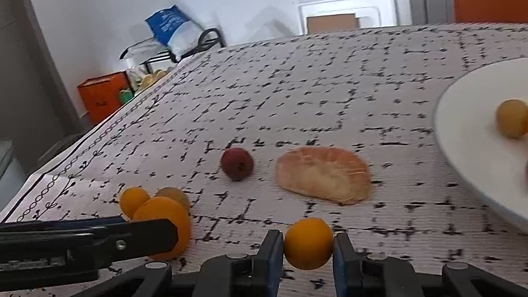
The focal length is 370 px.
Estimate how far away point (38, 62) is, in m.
2.153
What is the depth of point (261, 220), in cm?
23.6
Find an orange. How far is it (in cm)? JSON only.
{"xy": [309, 239], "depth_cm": 13.4}
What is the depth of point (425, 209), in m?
0.213
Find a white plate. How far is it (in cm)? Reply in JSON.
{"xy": [476, 162], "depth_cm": 21.5}
